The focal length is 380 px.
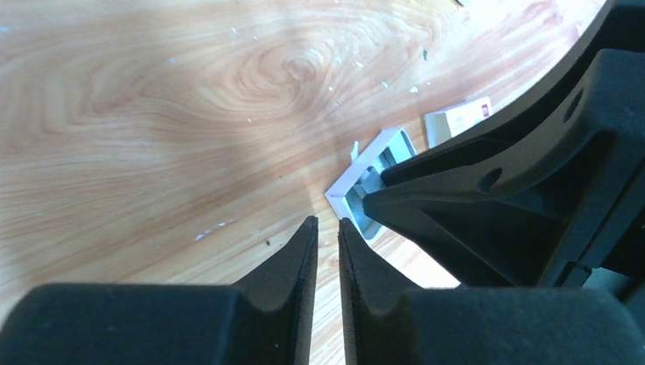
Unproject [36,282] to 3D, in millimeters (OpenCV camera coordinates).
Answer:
(-84, 29, 111)

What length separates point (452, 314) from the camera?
33 millimetres

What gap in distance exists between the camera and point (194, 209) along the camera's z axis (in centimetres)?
14.1

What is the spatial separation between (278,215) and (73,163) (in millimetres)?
78

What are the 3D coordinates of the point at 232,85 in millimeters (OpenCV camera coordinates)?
(-36, -38, 149)

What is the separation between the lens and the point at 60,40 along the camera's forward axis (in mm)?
113

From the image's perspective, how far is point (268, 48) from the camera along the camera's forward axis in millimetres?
159

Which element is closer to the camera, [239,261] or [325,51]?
[239,261]

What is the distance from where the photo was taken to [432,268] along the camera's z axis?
0.786 feet

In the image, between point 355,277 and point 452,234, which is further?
point 452,234

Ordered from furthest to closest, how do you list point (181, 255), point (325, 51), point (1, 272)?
point (325, 51) → point (181, 255) → point (1, 272)

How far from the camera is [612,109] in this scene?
68 mm

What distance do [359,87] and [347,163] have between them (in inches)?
1.58

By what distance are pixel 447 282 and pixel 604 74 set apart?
0.662ft

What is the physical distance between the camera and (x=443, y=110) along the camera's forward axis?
228 millimetres

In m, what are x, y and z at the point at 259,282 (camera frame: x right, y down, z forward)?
(-0.014, 0.022, 0.085)

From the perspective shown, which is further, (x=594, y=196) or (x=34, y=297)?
(x=594, y=196)

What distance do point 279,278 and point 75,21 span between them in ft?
0.332

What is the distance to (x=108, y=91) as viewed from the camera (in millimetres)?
122

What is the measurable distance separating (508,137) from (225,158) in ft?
0.342

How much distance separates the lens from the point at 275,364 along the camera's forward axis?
0.186 ft

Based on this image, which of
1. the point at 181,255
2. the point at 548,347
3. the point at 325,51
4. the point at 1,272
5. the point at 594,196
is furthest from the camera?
the point at 325,51

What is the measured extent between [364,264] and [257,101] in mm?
89
